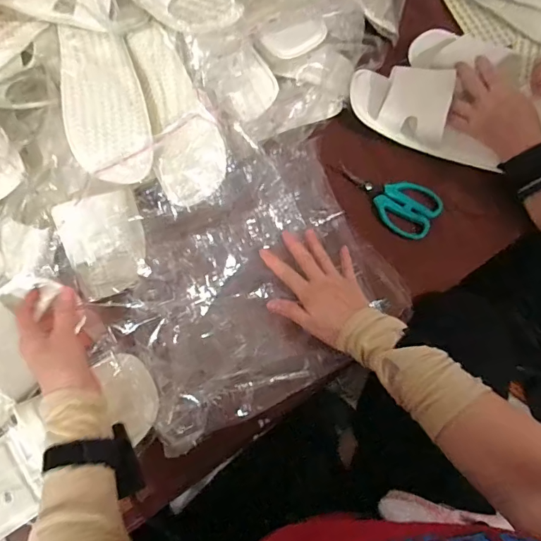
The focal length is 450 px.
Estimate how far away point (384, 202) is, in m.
0.635
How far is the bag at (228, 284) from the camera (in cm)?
56.4
